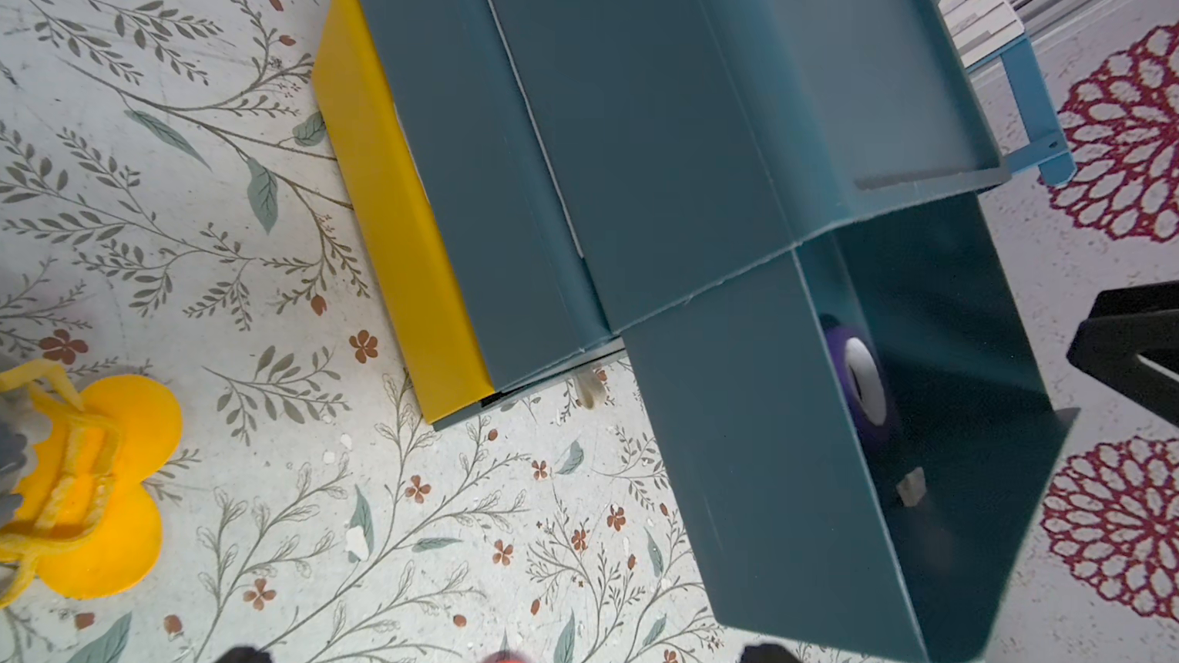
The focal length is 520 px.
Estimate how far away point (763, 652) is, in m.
0.090
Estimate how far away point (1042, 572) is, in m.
0.601
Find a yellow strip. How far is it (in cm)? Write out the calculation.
Pixel: (394, 212)
Edge pixels: (327, 18), (460, 408)
Span in the image = sqrt((460 - 327)**2 + (408 - 18)**2) = 412 px
Real span ~ 19.6 cm
Distance = focal length * real span / span in the image = 520 * 19.6 / 412 = 24.7 cm
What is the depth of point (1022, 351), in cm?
22.9
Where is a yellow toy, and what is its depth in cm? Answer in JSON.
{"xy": [80, 536], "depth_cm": 19.4}
